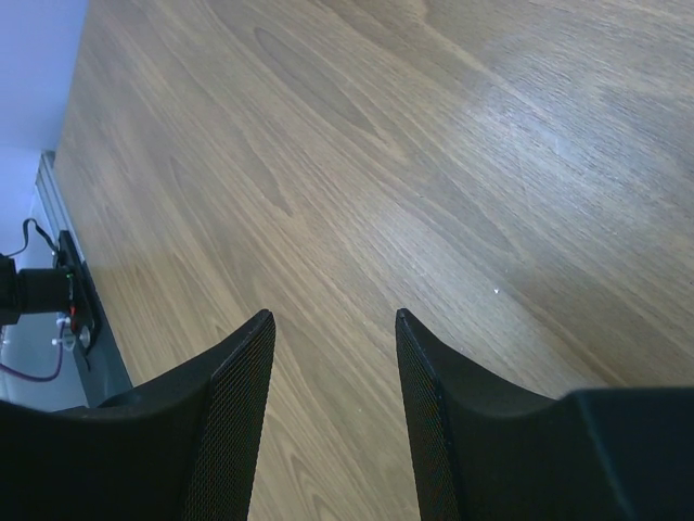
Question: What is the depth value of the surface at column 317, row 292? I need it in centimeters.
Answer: Roughly 28.0 cm from the viewpoint.

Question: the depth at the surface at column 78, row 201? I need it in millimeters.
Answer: Estimated at 616 mm.

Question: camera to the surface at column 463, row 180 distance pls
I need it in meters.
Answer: Its depth is about 0.211 m.

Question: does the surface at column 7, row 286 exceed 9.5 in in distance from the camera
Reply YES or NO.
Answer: YES

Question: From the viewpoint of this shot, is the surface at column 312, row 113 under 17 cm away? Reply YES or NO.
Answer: NO

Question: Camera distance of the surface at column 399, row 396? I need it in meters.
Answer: Roughly 0.236 m from the viewpoint.

